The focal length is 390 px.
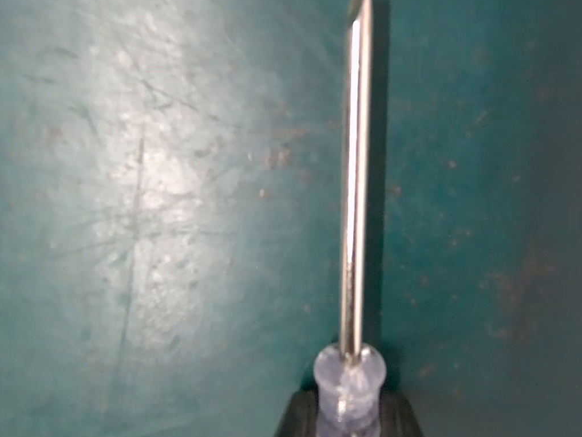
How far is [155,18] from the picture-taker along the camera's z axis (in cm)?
8.2

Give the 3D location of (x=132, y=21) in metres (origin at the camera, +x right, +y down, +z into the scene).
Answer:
(-0.033, -0.038, 0.083)

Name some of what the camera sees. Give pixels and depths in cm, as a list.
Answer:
- screwdriver [356,172]: 8.5 cm

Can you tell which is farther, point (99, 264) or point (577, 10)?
point (99, 264)

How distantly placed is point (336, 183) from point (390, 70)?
26mm

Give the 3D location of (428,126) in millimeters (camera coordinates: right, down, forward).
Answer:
(31, -20, 84)

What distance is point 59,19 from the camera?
0.275 ft

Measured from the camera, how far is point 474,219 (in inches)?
3.49

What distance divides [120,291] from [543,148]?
0.106 m

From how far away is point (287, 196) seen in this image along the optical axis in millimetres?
91

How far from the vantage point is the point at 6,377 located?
0.108 metres

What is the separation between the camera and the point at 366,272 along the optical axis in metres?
0.093

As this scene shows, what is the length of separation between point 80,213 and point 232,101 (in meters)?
0.043

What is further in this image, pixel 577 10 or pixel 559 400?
pixel 559 400

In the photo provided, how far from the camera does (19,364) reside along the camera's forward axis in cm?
10.6

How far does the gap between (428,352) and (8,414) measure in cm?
11.1

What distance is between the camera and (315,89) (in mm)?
84
